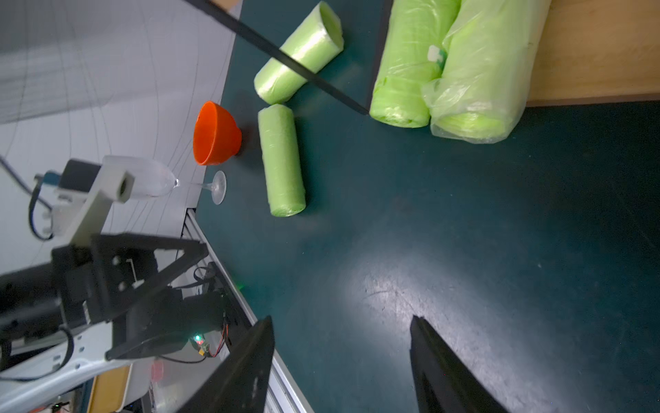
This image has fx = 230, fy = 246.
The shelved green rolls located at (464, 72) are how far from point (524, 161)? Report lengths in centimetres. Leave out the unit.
7.9
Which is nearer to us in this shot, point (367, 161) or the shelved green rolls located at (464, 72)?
shelved green rolls located at (464, 72)
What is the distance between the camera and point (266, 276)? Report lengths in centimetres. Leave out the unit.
36.4
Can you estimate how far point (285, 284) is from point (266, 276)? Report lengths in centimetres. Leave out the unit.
5.0
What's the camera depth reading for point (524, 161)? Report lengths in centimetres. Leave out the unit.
16.8
